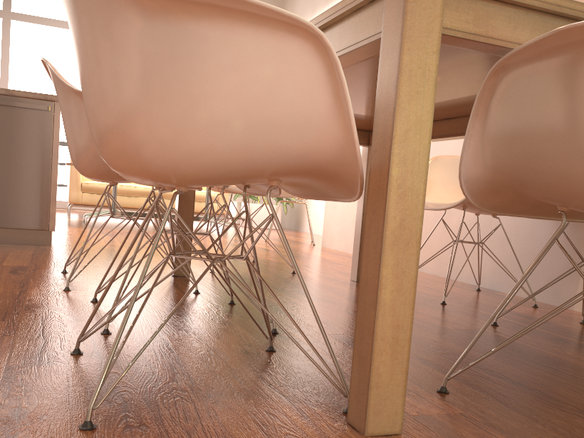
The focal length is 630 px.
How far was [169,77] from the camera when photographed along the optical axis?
3.47 feet

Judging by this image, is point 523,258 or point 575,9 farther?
point 523,258

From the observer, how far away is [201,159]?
1.12 meters

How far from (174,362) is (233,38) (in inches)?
30.6

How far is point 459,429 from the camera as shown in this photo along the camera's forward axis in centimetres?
115

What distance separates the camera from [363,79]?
194cm

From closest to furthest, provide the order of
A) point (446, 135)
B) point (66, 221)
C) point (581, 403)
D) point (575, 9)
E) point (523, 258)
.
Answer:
1. point (575, 9)
2. point (581, 403)
3. point (446, 135)
4. point (523, 258)
5. point (66, 221)

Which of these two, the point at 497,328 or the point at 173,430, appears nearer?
the point at 173,430

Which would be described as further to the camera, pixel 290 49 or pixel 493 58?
pixel 493 58

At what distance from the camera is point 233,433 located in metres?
1.05

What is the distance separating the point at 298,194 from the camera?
5.11 feet

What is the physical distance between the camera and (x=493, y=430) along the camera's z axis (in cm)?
116

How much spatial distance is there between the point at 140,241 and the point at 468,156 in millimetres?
967

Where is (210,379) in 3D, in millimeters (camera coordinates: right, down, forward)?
(-177, 348, 1354)

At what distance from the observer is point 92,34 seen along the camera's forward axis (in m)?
1.11

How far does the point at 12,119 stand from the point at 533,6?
10.9ft

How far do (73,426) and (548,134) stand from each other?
3.17ft

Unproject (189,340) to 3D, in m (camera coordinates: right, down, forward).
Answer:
(-0.28, 0.33, 1.70)

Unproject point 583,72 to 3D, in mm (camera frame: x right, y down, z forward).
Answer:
(486, -244, 1047)

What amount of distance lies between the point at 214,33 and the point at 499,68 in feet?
1.77

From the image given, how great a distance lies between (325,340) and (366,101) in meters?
1.33

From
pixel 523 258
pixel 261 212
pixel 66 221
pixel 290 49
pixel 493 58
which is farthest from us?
pixel 261 212

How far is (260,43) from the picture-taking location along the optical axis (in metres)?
1.06
